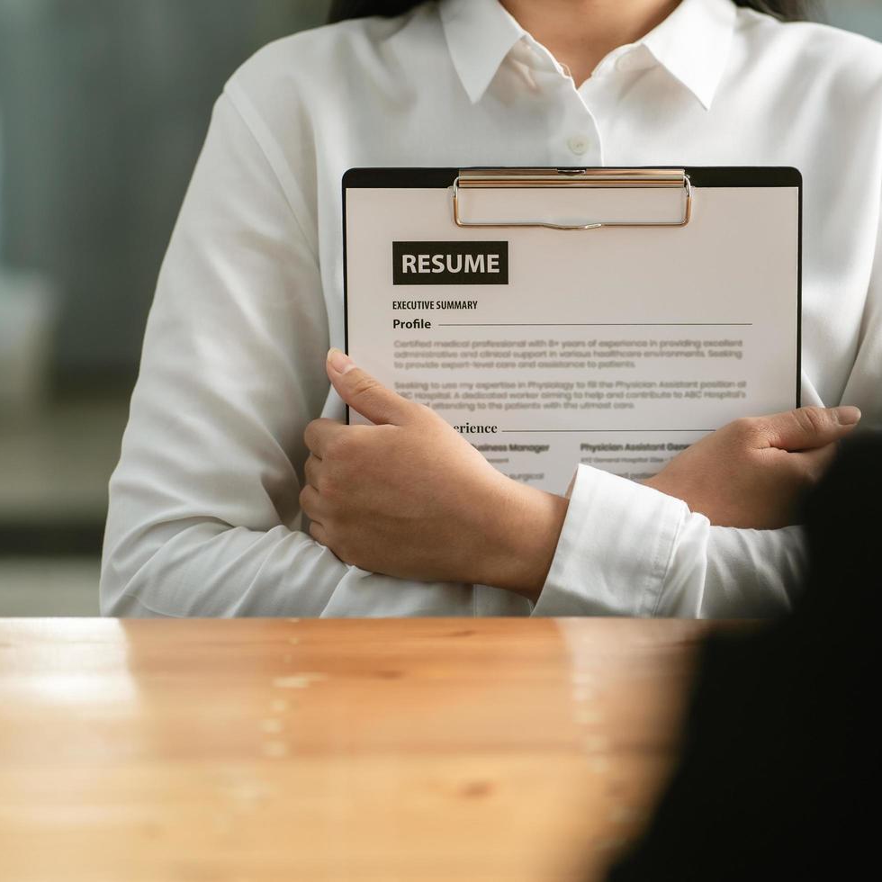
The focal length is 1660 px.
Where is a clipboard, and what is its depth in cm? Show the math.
Location: (580, 306)
Edges: (346, 293), (800, 315)
Size in the image = sqrt((800 - 346)^2 + (315 - 293)^2) = 455 px
Actual size: about 22.8 cm
Distance from the camera = focal length * actual size / size in the image = 1660 * 22.8 / 455 = 83.2 cm
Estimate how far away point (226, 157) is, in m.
0.970
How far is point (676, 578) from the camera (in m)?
0.828
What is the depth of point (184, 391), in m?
0.924
